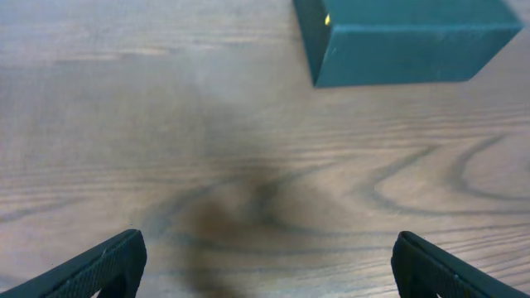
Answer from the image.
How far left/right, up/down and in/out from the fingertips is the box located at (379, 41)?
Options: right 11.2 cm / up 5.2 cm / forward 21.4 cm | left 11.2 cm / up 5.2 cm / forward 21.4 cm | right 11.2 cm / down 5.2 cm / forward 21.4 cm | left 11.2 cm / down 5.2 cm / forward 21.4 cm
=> right 11.2 cm / up 5.2 cm / forward 21.4 cm
